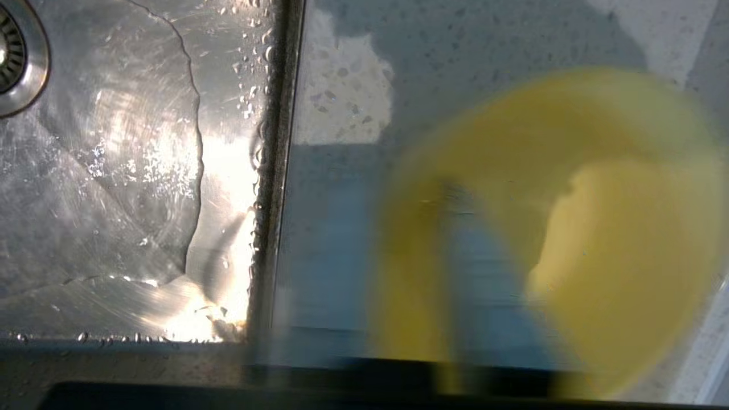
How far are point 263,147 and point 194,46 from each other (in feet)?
0.34

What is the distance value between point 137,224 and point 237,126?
0.429 ft

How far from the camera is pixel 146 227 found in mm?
341

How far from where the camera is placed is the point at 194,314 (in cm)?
36.2

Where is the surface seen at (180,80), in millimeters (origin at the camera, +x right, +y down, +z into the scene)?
(-165, -112, 321)

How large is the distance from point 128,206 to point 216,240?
8.3cm

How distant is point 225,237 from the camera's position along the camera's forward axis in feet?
1.16

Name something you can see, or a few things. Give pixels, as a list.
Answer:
- bowl (626, 238)

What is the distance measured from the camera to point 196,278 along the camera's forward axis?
35.6 centimetres

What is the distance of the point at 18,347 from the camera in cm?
33.9

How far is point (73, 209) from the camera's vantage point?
1.077ft

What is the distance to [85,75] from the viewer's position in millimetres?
310

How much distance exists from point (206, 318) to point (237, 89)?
224 mm

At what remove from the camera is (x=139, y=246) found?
1.126 ft

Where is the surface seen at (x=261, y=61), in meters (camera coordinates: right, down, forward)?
(-0.096, -0.130, 0.327)
